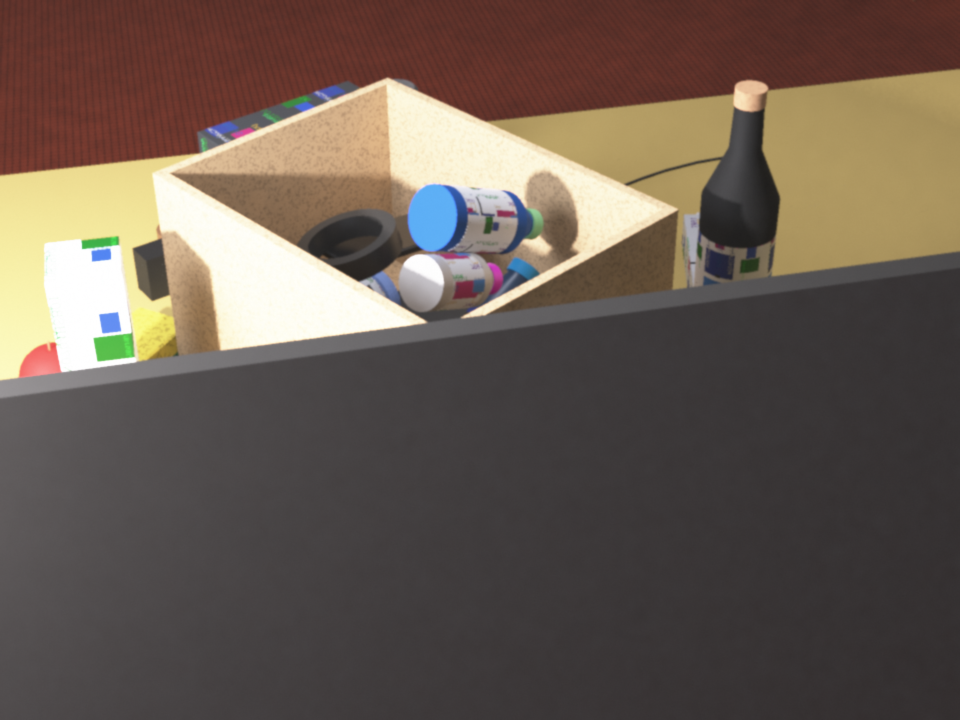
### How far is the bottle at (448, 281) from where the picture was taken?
About 1.41 meters.

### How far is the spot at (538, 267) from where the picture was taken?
About 1.61 meters.

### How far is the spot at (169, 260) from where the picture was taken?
About 1.56 meters.

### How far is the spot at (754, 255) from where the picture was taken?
About 1.53 meters.

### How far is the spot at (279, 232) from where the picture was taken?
About 1.65 meters.

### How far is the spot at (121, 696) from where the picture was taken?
About 1.12 meters.

